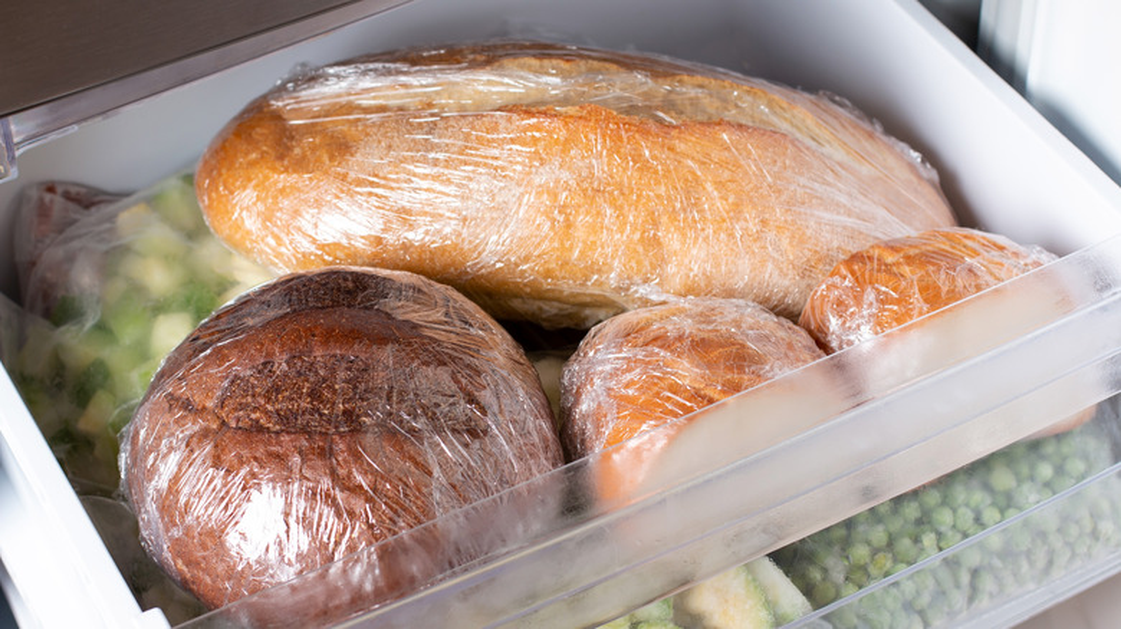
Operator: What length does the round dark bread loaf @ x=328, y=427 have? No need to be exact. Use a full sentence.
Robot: Based on the photo, the length of the round dark bread loaf @ x=328, y=427 is estimated at 0.14m.
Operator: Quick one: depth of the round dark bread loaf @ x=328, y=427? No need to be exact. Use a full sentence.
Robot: From the lens, the round dark bread loaf @ x=328, y=427 is about 0.55m away.
